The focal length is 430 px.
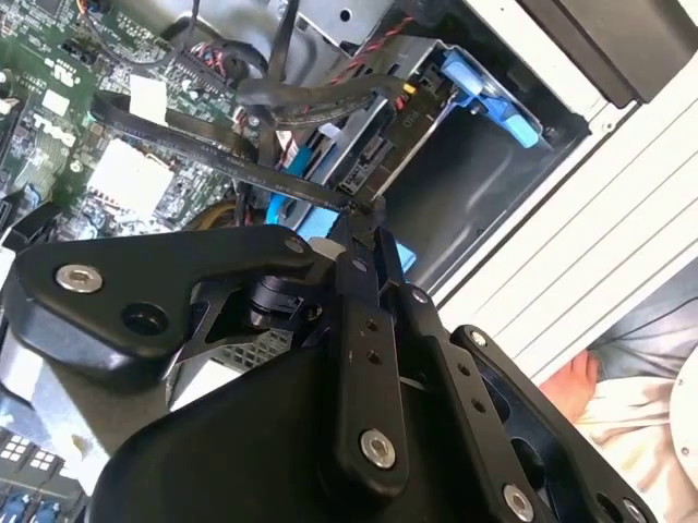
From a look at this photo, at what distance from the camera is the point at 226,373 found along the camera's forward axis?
0.21 metres

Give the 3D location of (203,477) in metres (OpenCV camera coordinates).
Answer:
(-0.019, 0.029, 0.056)

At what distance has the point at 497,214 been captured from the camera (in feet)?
0.63

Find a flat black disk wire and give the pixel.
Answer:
(219, 153)

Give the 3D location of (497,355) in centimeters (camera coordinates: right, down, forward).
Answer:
(3.9, 2.5, 11.1)

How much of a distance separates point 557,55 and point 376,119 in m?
0.07

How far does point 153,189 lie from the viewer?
0.30 m

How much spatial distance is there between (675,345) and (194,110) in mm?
763

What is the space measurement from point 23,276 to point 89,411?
0.074 ft

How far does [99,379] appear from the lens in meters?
0.07

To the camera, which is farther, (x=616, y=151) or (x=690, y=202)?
(x=690, y=202)

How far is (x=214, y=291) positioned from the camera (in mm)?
92

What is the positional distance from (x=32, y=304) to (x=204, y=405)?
2.9 centimetres

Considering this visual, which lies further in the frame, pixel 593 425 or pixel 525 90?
pixel 593 425

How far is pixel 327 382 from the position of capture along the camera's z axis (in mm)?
79

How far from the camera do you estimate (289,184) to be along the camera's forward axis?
0.492 ft

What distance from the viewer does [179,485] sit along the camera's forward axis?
0.177 feet

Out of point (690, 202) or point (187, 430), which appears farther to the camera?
point (690, 202)
